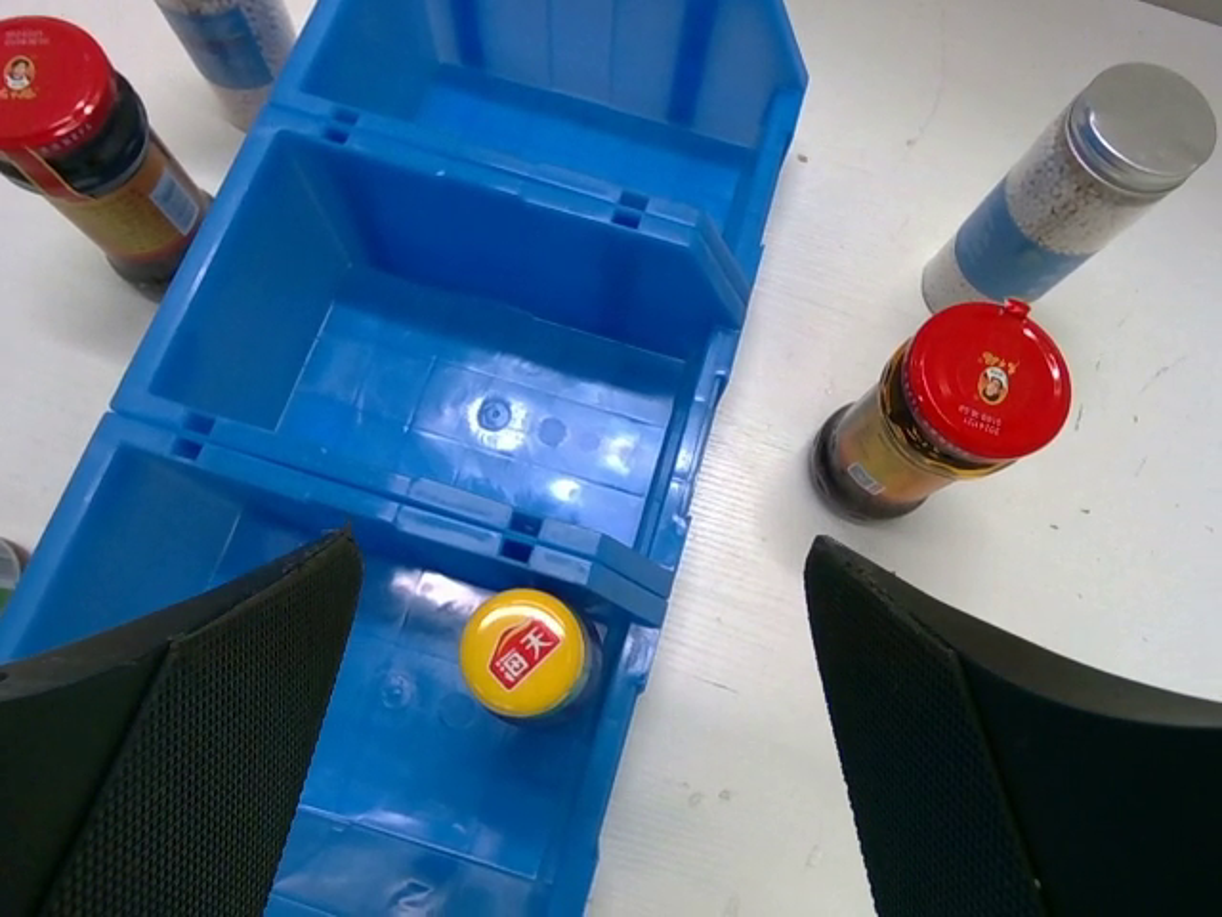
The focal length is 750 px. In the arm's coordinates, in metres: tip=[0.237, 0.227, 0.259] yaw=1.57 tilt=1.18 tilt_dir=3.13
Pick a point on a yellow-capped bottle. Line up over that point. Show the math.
Yellow-capped bottle: at (527, 658)
Going straight down, the gripper lands at: (583, 640)
Offset right in the image ≈ -0.014 m
Offset up in the image ≈ -0.018 m
Image right, in the arm's axes = (cos(yaw), sin(yaw)) = (cos(1.57), sin(1.57)) = (0.001, 1.000)
Image up, in the arm's axes = (-sin(yaw), cos(yaw)) = (-1.000, 0.001)
Move = offset right × image right + offset up × image up = -0.014 × (0.001, 1.000) + (-0.018) × (-1.000, 0.001) = (0.018, -0.014) m
New position = tip + move = (0.237, 0.227) + (0.018, -0.014) = (0.255, 0.213) m
Length of the move = √(0.018² + (-0.014)²) = 0.023 m
Already lined up (within 0.02 m)? 0.023 ≥ 0.02, so no
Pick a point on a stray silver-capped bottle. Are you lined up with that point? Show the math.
Stray silver-capped bottle: at (1138, 128)
Going straight down, the gripper lands at: (583, 640)
Offset right in the image ≈ 0.229 m
Offset up in the image ≈ 0.201 m
Image right, in the arm's axes = (cos(yaw), sin(yaw)) = (cos(1.57), sin(1.57)) = (0.001, 1.000)
Image up, in the arm's axes = (-sin(yaw), cos(yaw)) = (-1.000, 0.001)
Move = offset right × image right + offset up × image up = 0.229 × (0.001, 1.000) + 0.201 × (-1.000, 0.001) = (-0.201, 0.229) m
New position = tip + move = (0.237, 0.227) + (-0.201, 0.229) = (0.036, 0.456) m
Length of the move = √((-0.201)² + 0.229²) = 0.305 m
Lined up (within 0.02 m)? 0.305 ≥ 0.02, so no
